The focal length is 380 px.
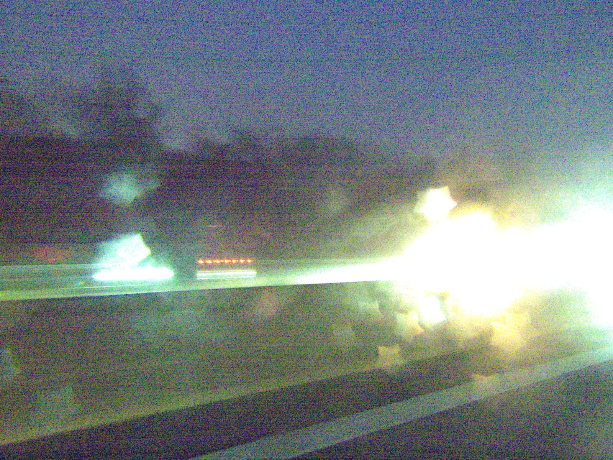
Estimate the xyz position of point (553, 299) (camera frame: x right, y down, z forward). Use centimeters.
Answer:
(429, 117, 657)

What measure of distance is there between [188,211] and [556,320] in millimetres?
28555

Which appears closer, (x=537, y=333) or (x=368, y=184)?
(x=537, y=333)

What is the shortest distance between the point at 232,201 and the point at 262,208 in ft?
13.1

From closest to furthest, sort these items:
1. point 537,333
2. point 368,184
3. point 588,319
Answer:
1. point 537,333
2. point 588,319
3. point 368,184

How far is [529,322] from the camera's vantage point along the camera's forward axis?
5.98 meters

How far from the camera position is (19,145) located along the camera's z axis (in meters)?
33.6

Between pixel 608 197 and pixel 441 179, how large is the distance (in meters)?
26.1

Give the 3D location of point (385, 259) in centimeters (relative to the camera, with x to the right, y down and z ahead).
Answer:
(748, 269, 3565)

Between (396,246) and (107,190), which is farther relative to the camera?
(396,246)

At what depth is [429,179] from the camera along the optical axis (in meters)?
60.2

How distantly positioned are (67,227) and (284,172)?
26194 mm

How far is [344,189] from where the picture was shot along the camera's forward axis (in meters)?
51.9

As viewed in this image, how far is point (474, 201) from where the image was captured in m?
61.3

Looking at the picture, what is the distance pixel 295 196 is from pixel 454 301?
3876 cm

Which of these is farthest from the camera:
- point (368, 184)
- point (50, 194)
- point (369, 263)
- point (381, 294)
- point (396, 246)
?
point (368, 184)

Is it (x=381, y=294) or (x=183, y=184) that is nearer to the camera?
(x=381, y=294)

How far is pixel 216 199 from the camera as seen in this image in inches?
1221

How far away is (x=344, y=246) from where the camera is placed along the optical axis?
3699 centimetres

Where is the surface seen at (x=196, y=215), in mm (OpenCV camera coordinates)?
(-9191, -1194, 31391)

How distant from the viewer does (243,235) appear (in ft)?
107

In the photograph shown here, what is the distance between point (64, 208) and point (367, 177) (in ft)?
125

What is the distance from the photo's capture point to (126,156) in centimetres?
2914
